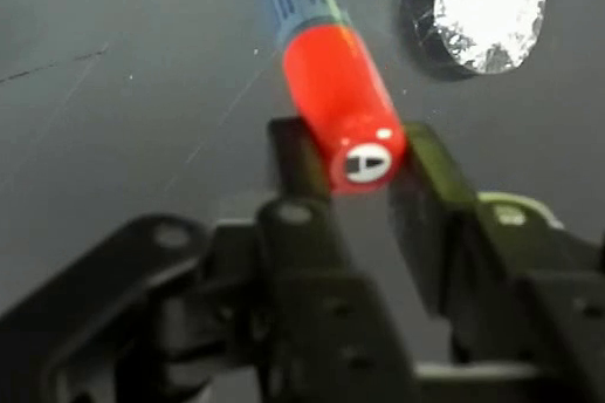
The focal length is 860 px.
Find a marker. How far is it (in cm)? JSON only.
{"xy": [335, 86], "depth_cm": 16.6}
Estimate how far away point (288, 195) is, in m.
0.14
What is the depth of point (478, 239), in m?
0.12
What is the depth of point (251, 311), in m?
0.12
